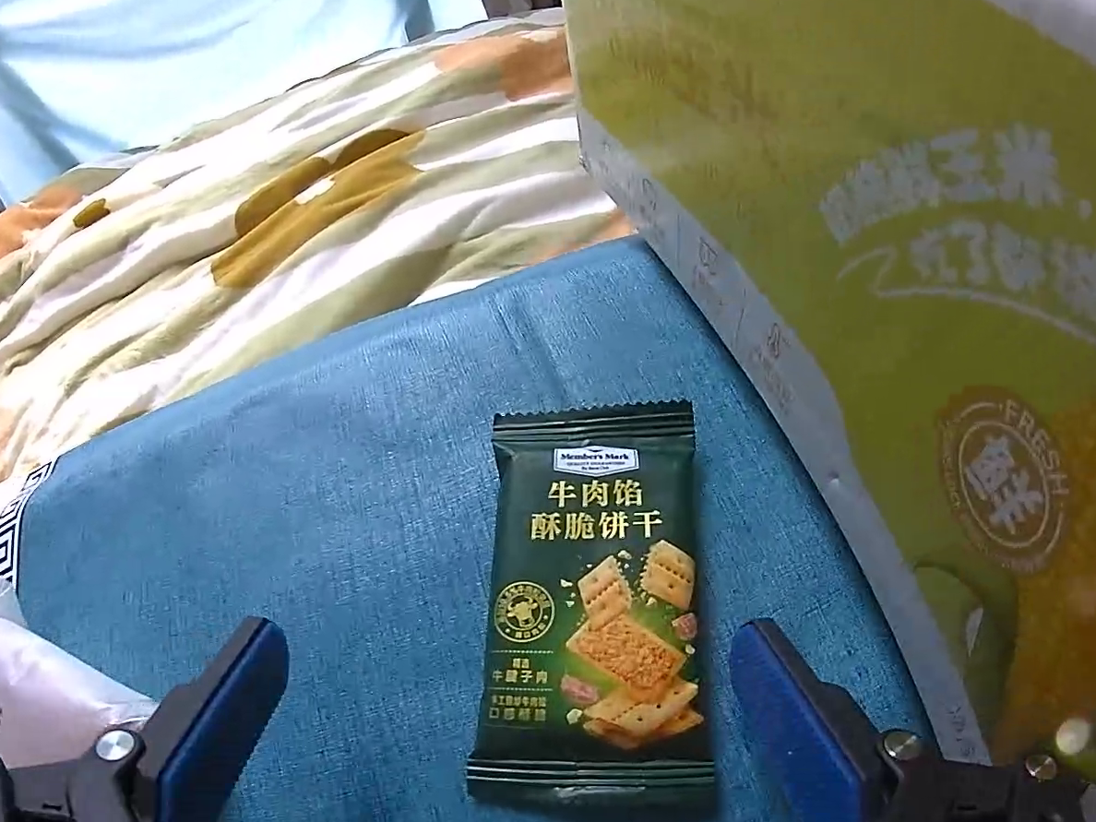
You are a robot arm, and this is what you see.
### Find the true width of the dark green cracker packet. Use a full sentence.
The true width of the dark green cracker packet is 1.8 in.

### Can you tell me which is farther away, the blue cloth at <323, 494> or the dark green cracker packet? Use a full sentence.
Comparing the dark green cracker packet and the blue cloth at <323, 494>, the more distant object is the blue cloth.

### Not the pixel distance, the real one: how far is the dark green cracker packet at <589, 698> from the blue cloth at <323, 494>? Use a full sentence.
Measured point to point, the dark green cracker packet at <589, 698> and the blue cloth at <323, 494> are 3.7 in apart.

